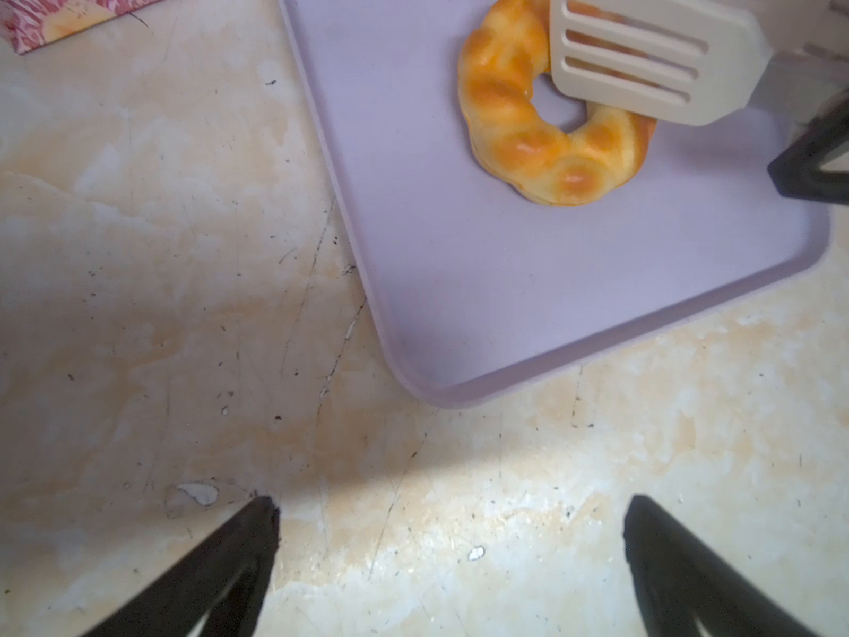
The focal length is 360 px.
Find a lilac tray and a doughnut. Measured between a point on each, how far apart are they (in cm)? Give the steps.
Lilac tray: pixel (508, 286), depth ≈ 18.3 cm
Doughnut: pixel (564, 169), depth ≈ 16.7 cm
Offset in the image plane ≈ 5.5 cm
Depth offset = 18.3 − 16.7 = 1.6 cm
Straight-line distance = √(offset in the image plane² + depth offset²) = √(5.5² + 1.6²) = 5.7 cm
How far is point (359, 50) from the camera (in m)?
0.184
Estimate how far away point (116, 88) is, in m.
0.166
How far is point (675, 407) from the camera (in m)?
0.194
